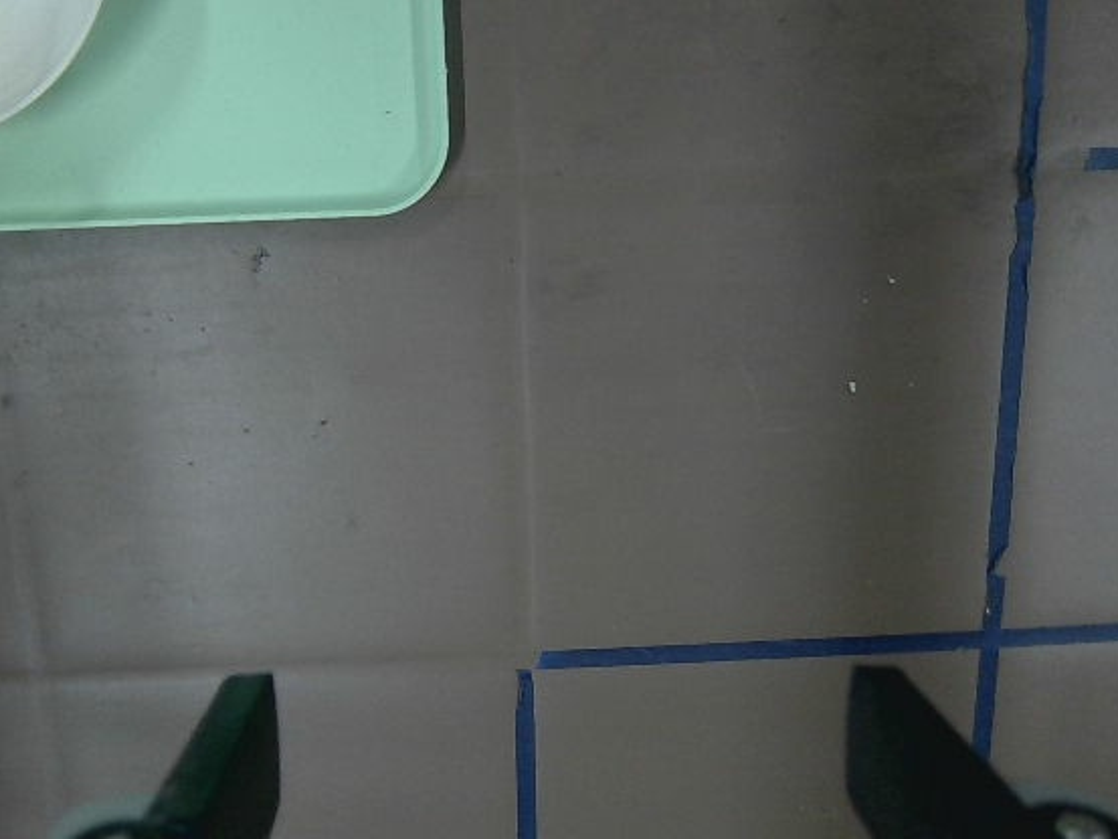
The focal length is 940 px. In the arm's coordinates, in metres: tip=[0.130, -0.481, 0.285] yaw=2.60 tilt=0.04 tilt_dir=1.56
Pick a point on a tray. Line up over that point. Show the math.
Tray: at (255, 75)
Going straight down, the gripper lands at: (506, 395)
Error right in the picture ≈ -0.107 m
Error up in the picture ≈ 0.149 m
Picture right, in the arm's axes = (cos(yaw), sin(yaw)) = (cos(2.60), sin(2.60)) = (-0.857, 0.516)
Picture up, in the arm's axes = (-sin(yaw), cos(yaw)) = (-0.516, -0.857)
Move = error right × picture right + error up × picture up = -0.107 × (-0.857, 0.516) + 0.149 × (-0.516, -0.857) = (0.015, -0.183) m
Target = tip + move = (0.130, -0.481) + (0.015, -0.183) = (0.145, -0.664) m
Distance to move = √(0.015² + (-0.183)²) = 0.184 m
Already lined up (within 0.02 m)? 0.184 ≥ 0.02, so no
